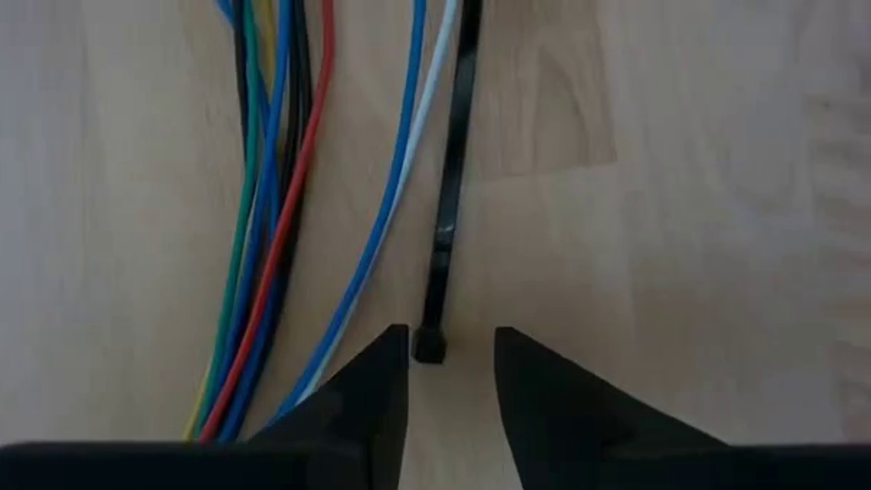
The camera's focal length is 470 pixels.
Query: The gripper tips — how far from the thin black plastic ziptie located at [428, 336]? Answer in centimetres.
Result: 0.7
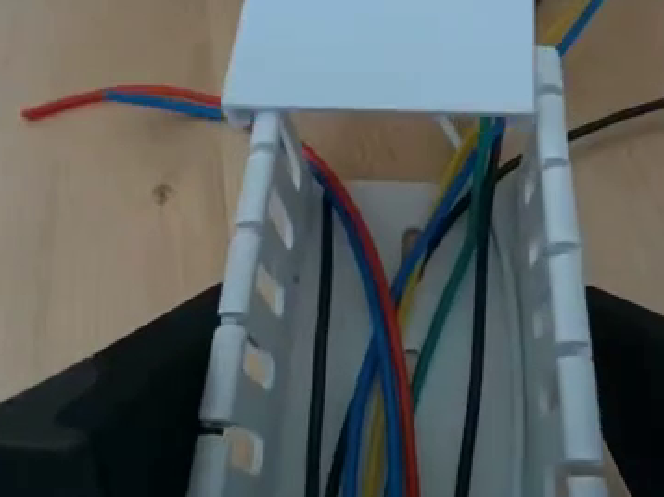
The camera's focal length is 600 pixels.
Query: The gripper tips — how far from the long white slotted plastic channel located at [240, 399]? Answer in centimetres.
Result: 3.7
